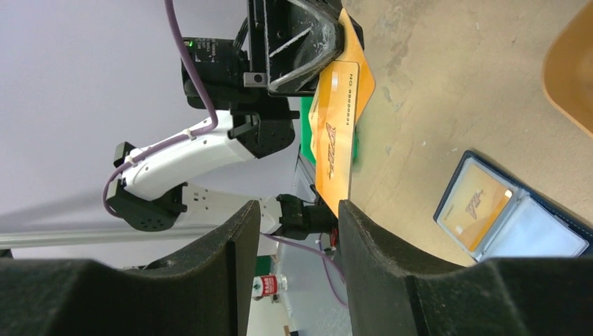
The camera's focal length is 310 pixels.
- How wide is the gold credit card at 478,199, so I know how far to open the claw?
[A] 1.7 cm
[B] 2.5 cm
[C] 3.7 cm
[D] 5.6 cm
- D
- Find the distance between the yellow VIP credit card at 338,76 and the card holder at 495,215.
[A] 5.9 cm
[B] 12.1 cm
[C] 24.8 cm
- C
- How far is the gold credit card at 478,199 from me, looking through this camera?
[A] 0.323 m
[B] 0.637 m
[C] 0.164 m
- A
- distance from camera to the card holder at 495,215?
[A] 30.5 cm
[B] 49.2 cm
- A
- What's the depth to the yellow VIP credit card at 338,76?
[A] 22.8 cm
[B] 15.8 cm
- B
